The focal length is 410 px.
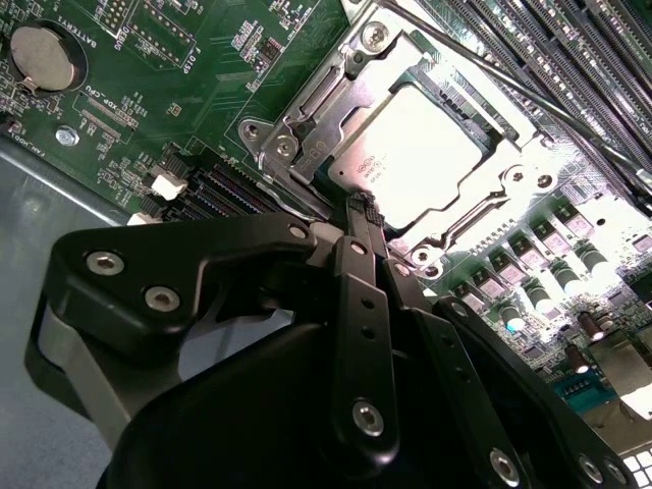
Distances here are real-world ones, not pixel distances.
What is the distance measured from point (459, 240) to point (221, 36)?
0.11 metres

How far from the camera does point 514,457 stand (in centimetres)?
6.8

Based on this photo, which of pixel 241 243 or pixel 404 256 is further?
pixel 404 256

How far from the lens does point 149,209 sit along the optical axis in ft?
0.48

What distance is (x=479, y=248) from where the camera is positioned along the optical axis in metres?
0.17

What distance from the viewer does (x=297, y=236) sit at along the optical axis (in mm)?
113

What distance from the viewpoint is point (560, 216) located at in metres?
0.16

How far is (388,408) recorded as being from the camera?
0.224ft

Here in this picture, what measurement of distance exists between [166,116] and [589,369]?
222 millimetres

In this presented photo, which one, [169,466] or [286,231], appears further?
[286,231]

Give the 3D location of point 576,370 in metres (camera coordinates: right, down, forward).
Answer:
(0.118, 0.061, 0.188)

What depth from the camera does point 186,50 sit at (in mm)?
132

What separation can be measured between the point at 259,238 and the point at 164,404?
4.9 cm

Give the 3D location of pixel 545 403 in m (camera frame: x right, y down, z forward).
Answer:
(0.049, 0.036, 0.088)

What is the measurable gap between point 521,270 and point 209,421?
0.14 metres

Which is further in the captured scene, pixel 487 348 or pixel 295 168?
pixel 295 168

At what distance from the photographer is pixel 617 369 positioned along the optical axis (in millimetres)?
178

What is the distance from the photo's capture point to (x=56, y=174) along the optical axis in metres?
0.16

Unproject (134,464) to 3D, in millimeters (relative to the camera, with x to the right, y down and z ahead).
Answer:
(-25, 29, 53)

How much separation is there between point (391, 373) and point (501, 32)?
0.11m

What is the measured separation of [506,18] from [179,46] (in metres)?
0.10

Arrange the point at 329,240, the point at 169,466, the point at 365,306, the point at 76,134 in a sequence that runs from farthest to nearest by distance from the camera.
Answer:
the point at 76,134 > the point at 329,240 > the point at 365,306 > the point at 169,466

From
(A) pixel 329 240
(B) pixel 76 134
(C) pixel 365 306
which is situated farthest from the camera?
(B) pixel 76 134
